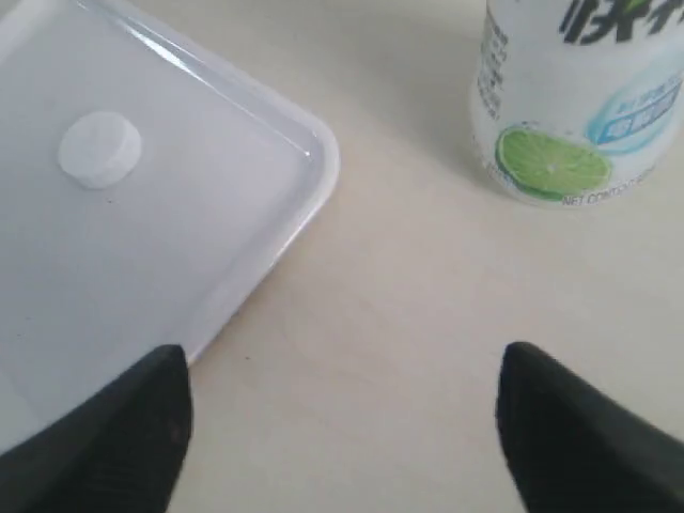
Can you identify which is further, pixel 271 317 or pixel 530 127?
pixel 271 317

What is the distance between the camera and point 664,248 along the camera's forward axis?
0.597 feet

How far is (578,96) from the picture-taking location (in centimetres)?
14.2

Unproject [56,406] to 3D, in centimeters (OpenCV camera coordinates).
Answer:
(-12.1, 7.2, 22.5)

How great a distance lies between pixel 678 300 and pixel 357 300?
0.109 m

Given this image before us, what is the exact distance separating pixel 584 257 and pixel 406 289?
64mm

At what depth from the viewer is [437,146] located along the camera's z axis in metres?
0.221

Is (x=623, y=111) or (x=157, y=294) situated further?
(x=157, y=294)

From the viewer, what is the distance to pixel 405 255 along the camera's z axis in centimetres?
20.7

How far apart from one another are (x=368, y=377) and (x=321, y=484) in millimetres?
39

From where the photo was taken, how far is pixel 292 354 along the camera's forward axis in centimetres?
20.5

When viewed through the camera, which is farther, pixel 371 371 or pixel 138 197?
pixel 138 197

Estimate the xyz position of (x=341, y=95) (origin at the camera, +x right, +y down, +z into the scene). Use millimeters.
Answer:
(0, -65, 244)

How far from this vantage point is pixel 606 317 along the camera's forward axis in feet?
0.587

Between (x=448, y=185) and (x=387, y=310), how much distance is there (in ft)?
0.185

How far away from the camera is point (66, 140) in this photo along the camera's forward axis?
0.899 ft

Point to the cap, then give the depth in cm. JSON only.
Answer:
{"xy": [100, 149], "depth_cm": 26.7}

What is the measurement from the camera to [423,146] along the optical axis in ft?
0.730
